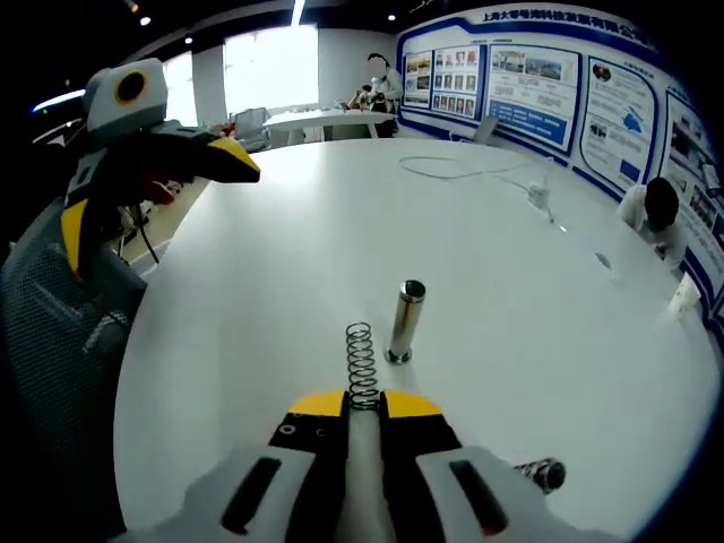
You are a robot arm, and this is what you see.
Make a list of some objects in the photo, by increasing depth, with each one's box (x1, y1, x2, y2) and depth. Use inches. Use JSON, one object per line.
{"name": "silver metal cylinder", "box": [386, 279, 426, 363], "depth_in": 3.9}
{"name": "white power adapter", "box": [527, 157, 553, 222], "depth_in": 12.4}
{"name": "white table", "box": [264, 110, 396, 145], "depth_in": 63.9}
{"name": "gray mesh chair", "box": [474, 117, 498, 145], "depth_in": 74.8}
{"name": "gray mesh chair", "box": [234, 107, 269, 153], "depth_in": 97.7}

